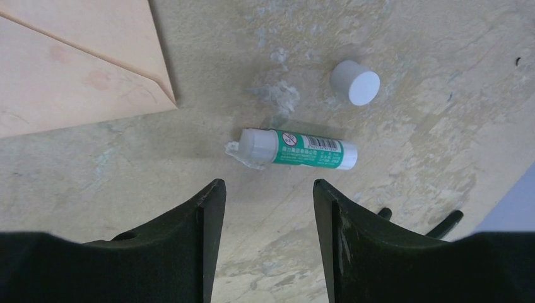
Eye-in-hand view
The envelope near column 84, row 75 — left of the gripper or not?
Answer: Yes
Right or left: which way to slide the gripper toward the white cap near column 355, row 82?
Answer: Right
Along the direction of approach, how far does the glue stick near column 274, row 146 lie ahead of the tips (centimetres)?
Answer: ~2.6 cm
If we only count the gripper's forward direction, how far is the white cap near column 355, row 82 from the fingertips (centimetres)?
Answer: ~4.4 cm
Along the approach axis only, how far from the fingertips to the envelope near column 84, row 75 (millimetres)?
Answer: ~23 mm
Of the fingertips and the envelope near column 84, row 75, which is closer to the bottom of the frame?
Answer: The fingertips
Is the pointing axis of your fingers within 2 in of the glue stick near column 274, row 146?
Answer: Yes
